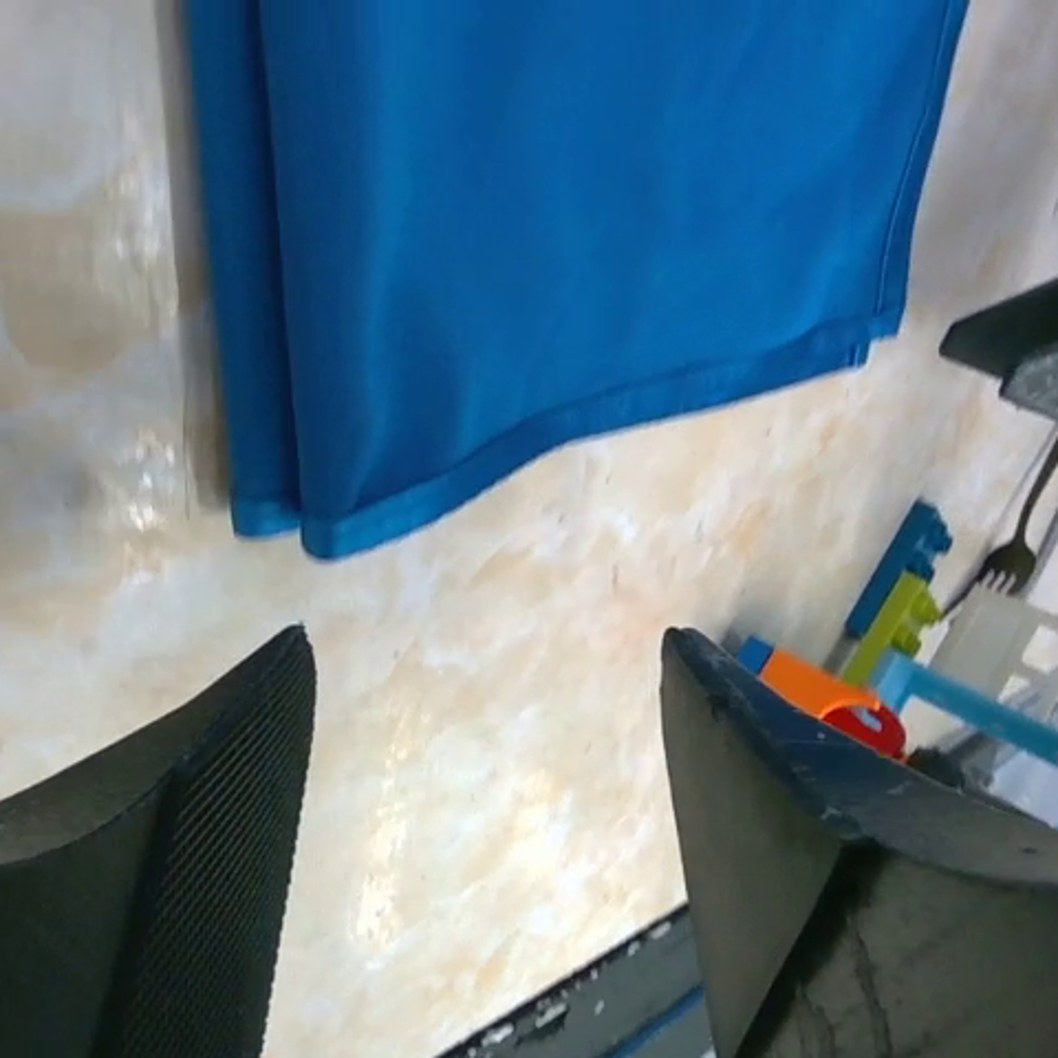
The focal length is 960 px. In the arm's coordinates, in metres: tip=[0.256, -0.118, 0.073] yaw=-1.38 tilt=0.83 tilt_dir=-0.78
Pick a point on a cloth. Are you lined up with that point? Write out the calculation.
Cloth: at (560, 199)
Spot straight below the gripper: (333, 558)
Gap right in the image ~ 0.068 m
Gap up in the image ~ 0.059 m
Image right, in the arm's axes = (cos(yaw), sin(yaw)) = (cos(-1.38), sin(-1.38)) = (0.190, -0.982)
Image up, in the arm's axes = (-sin(yaw), cos(yaw)) = (0.982, 0.190)
Move = gap right * image right + gap up * image up = 0.068 * (0.190, -0.982) + 0.059 * (0.982, 0.190) = (0.071, -0.056) m
New position = tip + move = (0.256, -0.118) + (0.071, -0.056) = (0.327, -0.174) m
Distance to move = sqrt(0.071**2 + (-0.056)**2) = 0.090 m
Lined up (within 0.02 m)? 0.090 >= 0.02, so no
